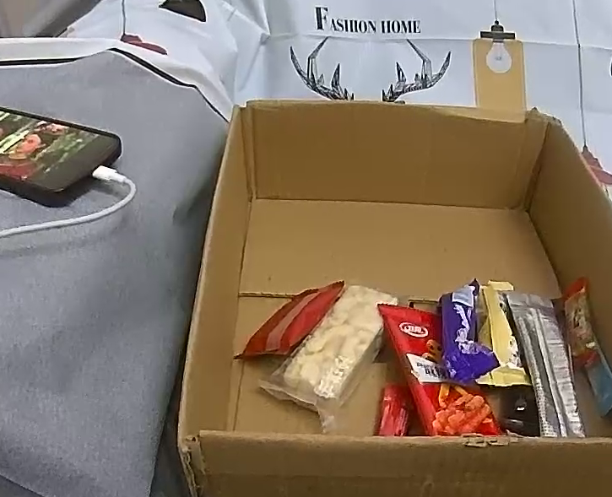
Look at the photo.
camera depth of point 179,141 ... 48.8 cm
point 14,437 distance from viewpoint ... 28.4 cm
Distance (point 500,31, point 264,154) ... 34.7 cm
point 264,154 compared to point 112,483, nearer ... Point 112,483
point 70,298 vs point 585,24 closest ... Point 70,298
measured distance point 14,437 to point 585,24 ... 72.3 cm
